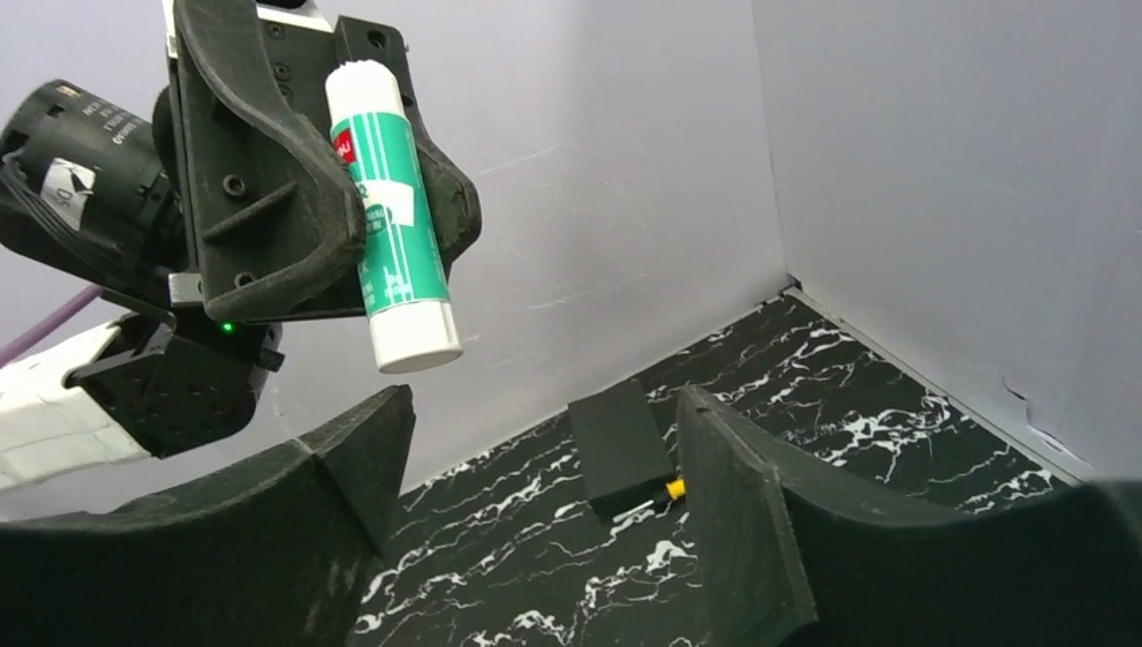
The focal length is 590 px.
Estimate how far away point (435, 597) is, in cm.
63.5
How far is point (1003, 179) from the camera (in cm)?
48.6
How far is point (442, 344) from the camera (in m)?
0.129
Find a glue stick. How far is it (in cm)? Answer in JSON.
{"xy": [397, 270], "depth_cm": 12.9}
